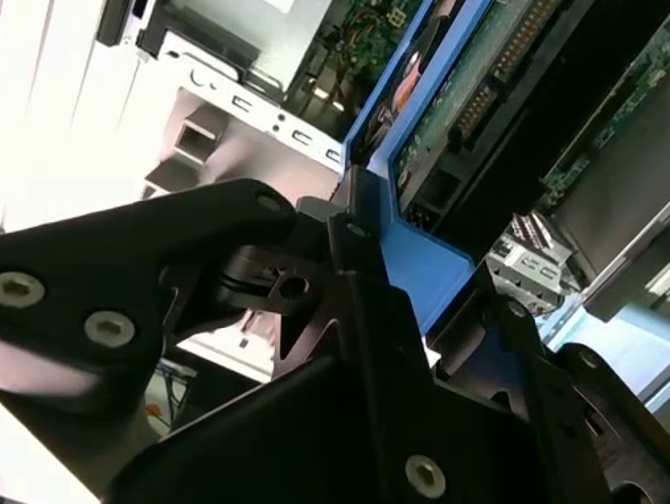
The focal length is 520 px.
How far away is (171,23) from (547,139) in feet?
0.759

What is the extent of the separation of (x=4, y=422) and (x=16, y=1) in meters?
0.495

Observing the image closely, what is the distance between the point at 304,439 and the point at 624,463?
0.227ft

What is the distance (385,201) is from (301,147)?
17.4cm

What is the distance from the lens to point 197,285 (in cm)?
10.1

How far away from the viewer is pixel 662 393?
557 mm

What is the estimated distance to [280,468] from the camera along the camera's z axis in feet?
0.212

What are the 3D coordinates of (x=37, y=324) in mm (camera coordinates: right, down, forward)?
(-36, 9, 66)

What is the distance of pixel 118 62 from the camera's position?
18.24 inches

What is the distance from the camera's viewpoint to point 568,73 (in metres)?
0.118

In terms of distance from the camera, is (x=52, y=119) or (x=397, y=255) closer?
(x=397, y=255)

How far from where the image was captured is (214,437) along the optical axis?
6.5 cm

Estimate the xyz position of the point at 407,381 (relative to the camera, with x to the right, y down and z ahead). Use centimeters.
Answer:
(1.1, 1.9, 7.7)

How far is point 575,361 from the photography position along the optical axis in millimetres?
115

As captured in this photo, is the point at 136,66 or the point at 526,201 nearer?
the point at 526,201

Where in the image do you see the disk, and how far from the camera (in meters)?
(498, 66), 0.123 meters

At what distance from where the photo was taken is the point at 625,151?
0.405 m

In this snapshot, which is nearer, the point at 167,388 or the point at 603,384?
the point at 603,384
